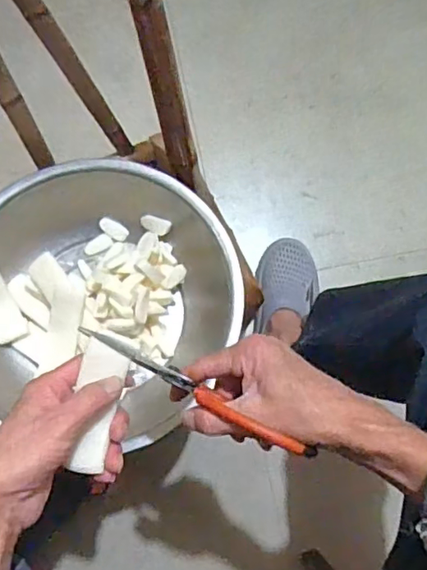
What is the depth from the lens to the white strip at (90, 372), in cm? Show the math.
Opposite edges: (108, 346), (76, 473)
True size across the view: about 10.7 cm
Apparent size = sqrt((108 - 76)^2 + (473 - 346)^2) = 131 px
Focal length: about 560 px
Depth = focal length * true size / apparent size = 560 * 10.7 / 131 = 45.7 cm
